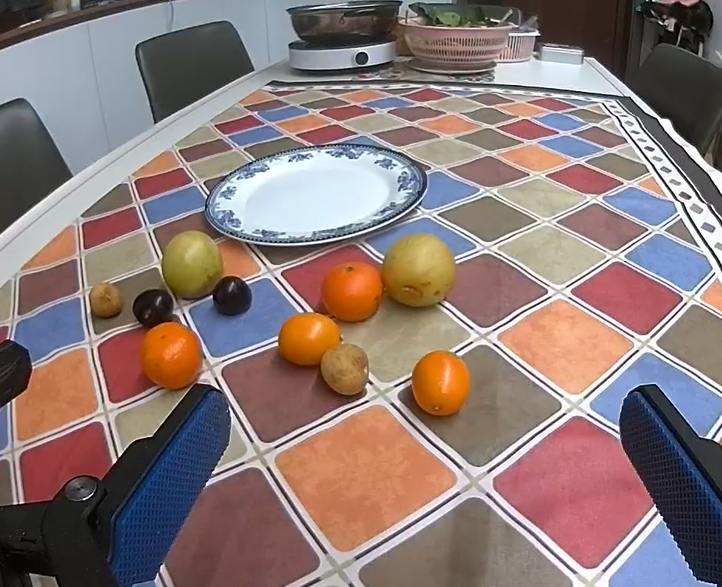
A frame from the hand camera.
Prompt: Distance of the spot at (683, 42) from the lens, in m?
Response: 1.562 m, roughly.

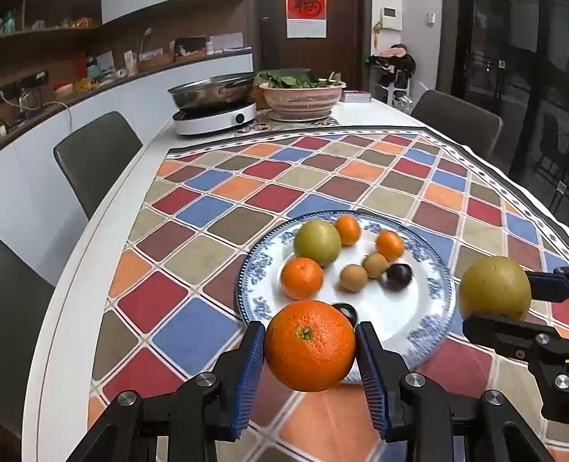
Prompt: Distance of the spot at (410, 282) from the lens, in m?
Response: 0.246 m, roughly.

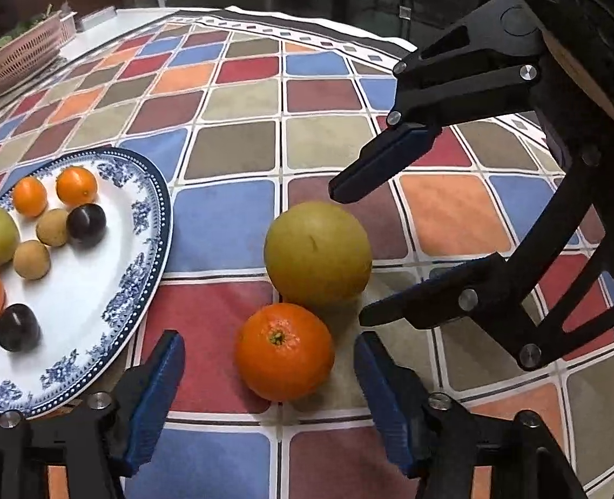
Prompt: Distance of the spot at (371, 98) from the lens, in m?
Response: 0.282 m, roughly.

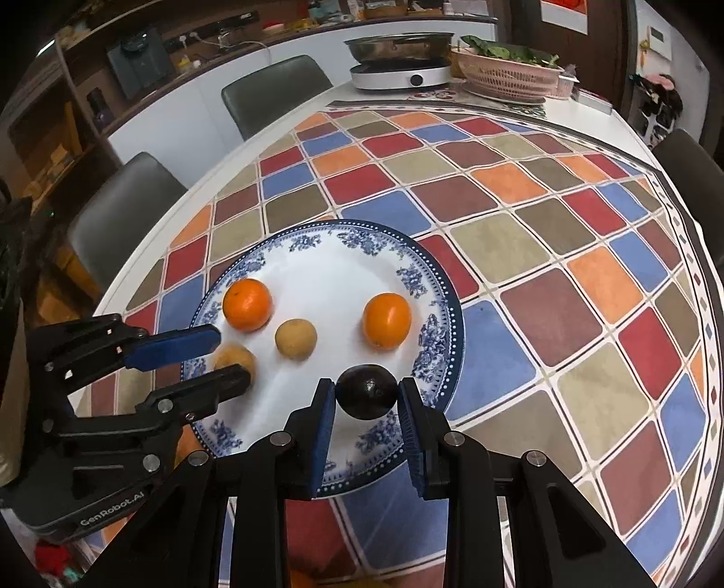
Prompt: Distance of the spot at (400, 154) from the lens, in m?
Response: 0.314 m, roughly.

